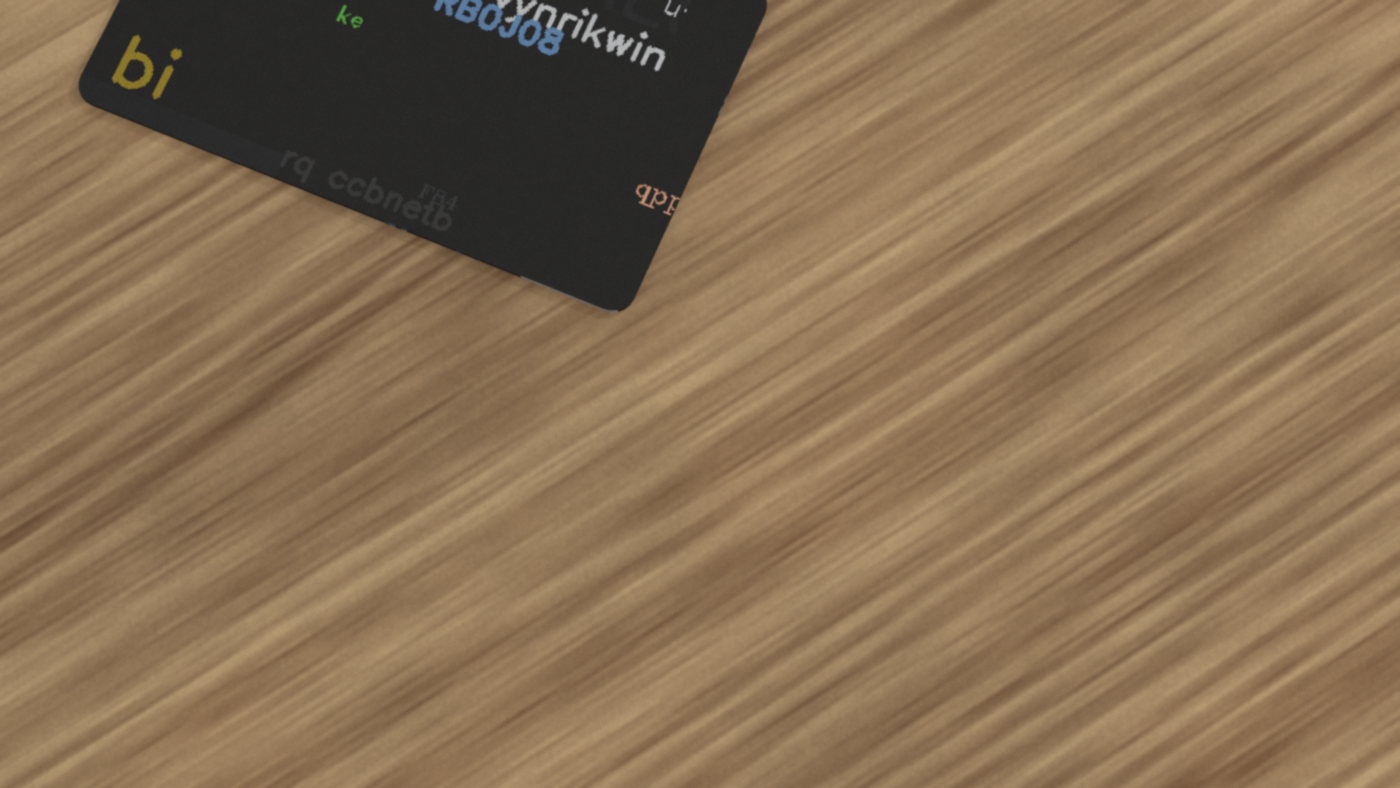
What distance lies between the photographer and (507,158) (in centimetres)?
59.4

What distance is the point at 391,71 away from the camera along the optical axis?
0.598 meters

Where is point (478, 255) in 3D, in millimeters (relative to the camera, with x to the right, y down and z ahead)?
(-31, -19, 589)

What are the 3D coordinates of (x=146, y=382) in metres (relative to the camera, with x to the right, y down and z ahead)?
(-0.077, -0.002, 0.584)

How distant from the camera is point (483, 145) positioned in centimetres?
59.4

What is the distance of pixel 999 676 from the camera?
0.570 m

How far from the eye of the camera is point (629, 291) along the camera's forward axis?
58.7 centimetres

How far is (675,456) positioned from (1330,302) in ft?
0.310

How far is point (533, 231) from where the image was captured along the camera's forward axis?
1.936 feet

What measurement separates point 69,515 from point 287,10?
0.264 ft

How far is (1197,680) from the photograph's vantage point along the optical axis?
570mm

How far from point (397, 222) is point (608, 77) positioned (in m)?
0.037

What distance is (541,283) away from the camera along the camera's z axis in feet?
1.928

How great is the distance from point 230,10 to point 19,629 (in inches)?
3.75

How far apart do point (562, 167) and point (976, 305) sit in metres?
0.062

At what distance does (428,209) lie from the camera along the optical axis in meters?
0.591

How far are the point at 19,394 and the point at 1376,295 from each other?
190 mm

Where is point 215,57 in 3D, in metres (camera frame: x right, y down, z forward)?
(-0.069, -0.048, 0.599)
